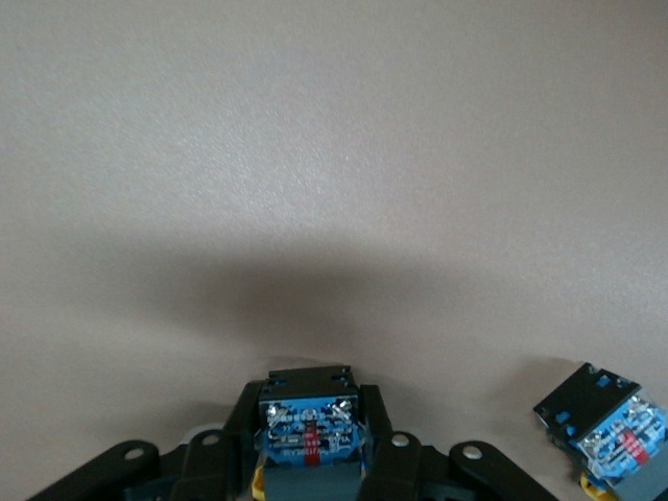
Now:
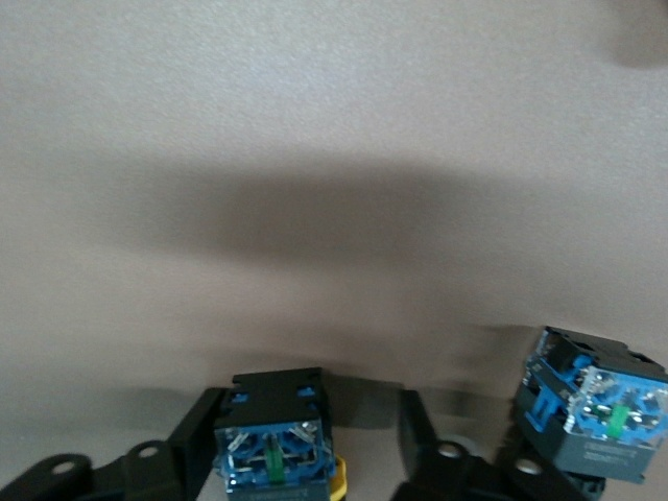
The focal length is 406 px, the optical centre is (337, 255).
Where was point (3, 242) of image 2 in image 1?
out of view
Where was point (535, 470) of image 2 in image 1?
on the gripper
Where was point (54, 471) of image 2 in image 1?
on the gripper
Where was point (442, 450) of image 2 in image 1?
on the gripper
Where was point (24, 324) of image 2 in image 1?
out of view
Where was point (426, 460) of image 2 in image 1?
on the gripper
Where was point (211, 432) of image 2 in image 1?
on the gripper
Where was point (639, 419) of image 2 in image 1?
out of view
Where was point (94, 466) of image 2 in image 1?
on the gripper
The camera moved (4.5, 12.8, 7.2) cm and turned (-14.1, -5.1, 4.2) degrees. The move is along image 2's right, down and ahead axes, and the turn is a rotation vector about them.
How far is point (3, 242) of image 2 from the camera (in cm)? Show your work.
Same point in image 1: out of view, so can't triangulate
Depth ≈ 13.2 cm
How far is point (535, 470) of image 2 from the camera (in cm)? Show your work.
Same point in image 1: it moves with the camera, so can't triangulate
Depth ≈ 10.0 cm
